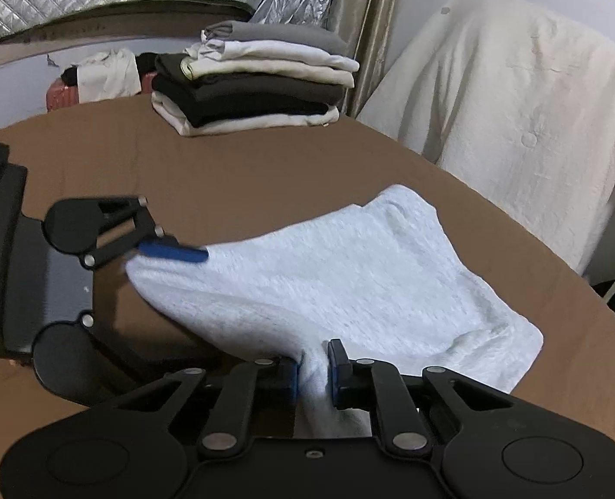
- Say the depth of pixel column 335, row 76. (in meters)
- 0.64 m
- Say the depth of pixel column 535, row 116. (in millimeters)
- 630 mm
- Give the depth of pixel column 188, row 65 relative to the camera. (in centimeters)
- 50 cm
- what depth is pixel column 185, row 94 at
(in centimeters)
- 52 cm
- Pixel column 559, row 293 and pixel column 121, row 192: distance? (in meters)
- 0.68 m
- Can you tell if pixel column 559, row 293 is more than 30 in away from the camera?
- no
